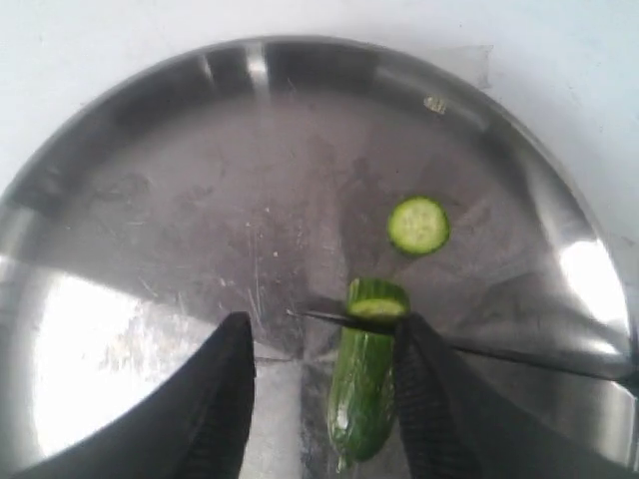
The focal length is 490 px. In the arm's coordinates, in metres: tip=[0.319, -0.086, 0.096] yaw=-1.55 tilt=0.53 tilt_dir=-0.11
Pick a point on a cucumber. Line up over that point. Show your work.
Cucumber: at (417, 222)
Going straight down, the gripper lands at: (307, 329)
Error right in the image ≈ 0.044 m
Error up in the image ≈ 0.043 m
Image right, in the arm's axes = (cos(yaw), sin(yaw)) = (cos(-1.55), sin(-1.55)) = (0.021, -1.000)
Image up, in the arm's axes = (-sin(yaw), cos(yaw)) = (1.000, 0.021)
Move = error right · image right + error up · image up = 0.044 · (0.021, -1.000) + 0.043 · (1.000, 0.021) = (0.044, -0.043) m
Goal = tip + move = (0.319, -0.086) + (0.044, -0.043) = (0.363, -0.129) m
Length of the move = √(0.044² + (-0.043)²) = 0.062 m
Lined up already (within 0.02 m)? 0.062 ≥ 0.02, so no
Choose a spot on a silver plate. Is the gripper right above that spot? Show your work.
Silver plate: at (234, 180)
Going straight down, the gripper lands at: (307, 329)
Error right in the image ≈ -0.031 m
Error up in the image ≈ 0.061 m
Image right, in the arm's axes = (cos(yaw), sin(yaw)) = (cos(-1.55), sin(-1.55)) = (0.021, -1.000)
Image up, in the arm's axes = (-sin(yaw), cos(yaw)) = (1.000, 0.021)
Move = error right · image right + error up · image up = -0.031 · (0.021, -1.000) + 0.061 · (1.000, 0.021) = (0.060, 0.032) m
Goal = tip + move = (0.319, -0.086) + (0.060, 0.032) = (0.379, -0.054) m
Length of the move = √(0.060² + 0.032²) = 0.068 m
Lined up (within 0.02 m)? 0.068 ≥ 0.02, so no
